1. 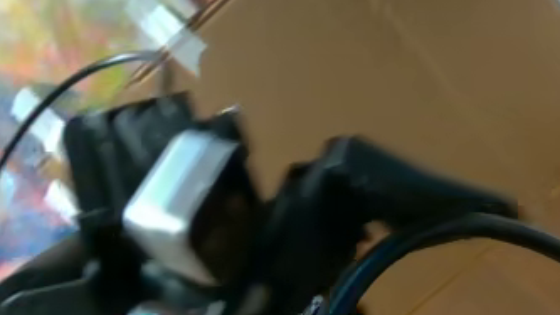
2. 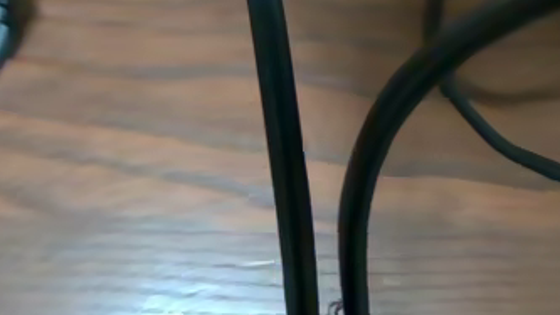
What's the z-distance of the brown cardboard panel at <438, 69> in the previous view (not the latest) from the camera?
about 88.3 cm
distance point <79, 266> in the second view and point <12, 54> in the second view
about 7.9 cm
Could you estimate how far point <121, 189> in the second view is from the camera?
about 19.6 cm
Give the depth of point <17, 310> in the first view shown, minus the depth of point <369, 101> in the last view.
9.6 cm
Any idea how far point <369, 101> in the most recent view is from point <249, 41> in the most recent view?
about 4.6 cm
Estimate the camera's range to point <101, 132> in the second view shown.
about 19.6 cm
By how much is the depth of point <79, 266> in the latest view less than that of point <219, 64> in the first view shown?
69.1 cm
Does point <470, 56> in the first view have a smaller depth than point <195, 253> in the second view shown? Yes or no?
no
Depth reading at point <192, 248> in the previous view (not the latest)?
about 18.5 cm
